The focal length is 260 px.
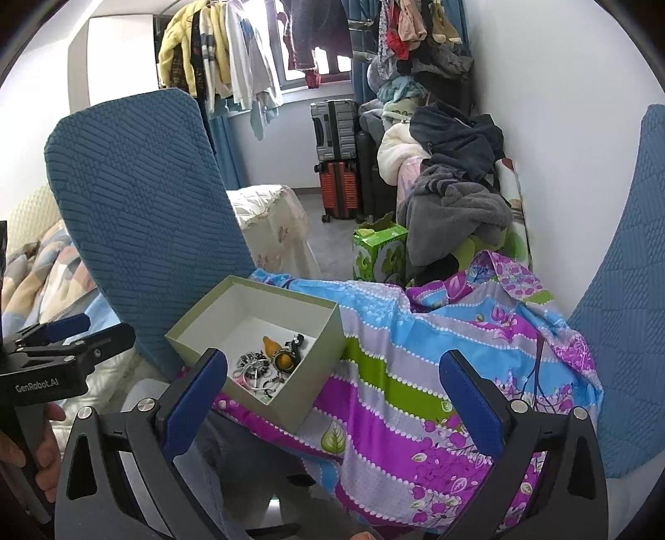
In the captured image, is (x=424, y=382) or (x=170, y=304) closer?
(x=424, y=382)

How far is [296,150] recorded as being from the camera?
2.123 metres

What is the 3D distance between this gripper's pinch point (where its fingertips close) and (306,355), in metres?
0.177

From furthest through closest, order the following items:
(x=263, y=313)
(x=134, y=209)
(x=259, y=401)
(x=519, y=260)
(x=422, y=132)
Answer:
(x=422, y=132) > (x=519, y=260) > (x=263, y=313) > (x=134, y=209) > (x=259, y=401)

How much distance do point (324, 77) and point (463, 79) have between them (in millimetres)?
1102

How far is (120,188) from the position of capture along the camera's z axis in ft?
0.925

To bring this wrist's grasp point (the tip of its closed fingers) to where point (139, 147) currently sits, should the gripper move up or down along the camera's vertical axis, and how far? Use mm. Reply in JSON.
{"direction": "up", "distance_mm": 256}

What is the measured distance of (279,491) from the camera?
0.516 meters

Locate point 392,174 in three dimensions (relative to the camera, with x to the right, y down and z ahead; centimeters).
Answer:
(30.2, -49.3, 112.9)

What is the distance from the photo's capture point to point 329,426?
1.030 ft

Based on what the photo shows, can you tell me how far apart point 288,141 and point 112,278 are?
7.184ft

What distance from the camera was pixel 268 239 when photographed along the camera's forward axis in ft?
2.462

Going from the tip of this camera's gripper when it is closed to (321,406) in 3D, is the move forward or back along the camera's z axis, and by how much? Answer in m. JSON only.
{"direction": "forward", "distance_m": 0.214}

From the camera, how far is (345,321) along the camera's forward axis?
0.457 m

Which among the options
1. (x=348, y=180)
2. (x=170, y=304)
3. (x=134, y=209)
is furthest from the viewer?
(x=348, y=180)

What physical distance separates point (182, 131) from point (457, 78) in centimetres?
143.8

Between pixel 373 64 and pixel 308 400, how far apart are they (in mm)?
1690

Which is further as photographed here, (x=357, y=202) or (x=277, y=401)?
(x=357, y=202)

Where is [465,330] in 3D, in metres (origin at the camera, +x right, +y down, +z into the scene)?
(0.250, 0.098, 0.416)

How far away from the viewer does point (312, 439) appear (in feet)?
0.994

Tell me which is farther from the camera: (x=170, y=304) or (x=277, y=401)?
(x=170, y=304)

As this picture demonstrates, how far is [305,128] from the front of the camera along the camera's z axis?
196.4cm

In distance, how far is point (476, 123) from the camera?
0.797 m

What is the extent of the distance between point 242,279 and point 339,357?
225 millimetres

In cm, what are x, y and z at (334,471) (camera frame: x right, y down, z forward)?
(0.7, 31.5, 32.7)

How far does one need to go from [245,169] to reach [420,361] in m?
2.542

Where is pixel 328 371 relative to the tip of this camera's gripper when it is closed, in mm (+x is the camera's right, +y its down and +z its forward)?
(-3, 109, 246)
